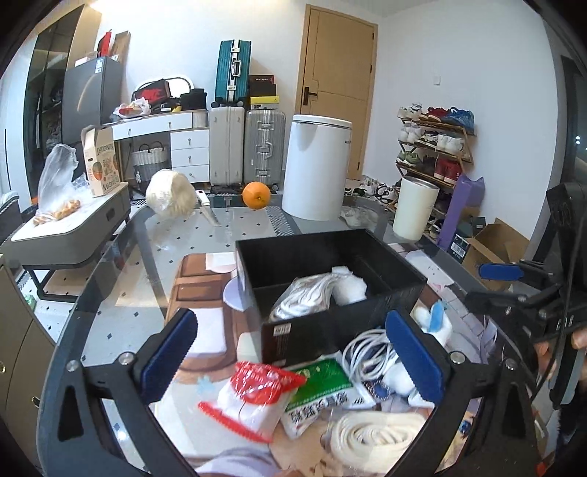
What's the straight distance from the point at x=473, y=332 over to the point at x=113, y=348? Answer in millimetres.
456 mm
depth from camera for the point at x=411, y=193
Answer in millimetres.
391 mm
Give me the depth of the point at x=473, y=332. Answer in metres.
0.223 m
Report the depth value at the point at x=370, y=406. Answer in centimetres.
15.0 cm
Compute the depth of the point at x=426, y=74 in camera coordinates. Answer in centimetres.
135.9 cm
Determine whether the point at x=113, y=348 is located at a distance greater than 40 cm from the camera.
nope
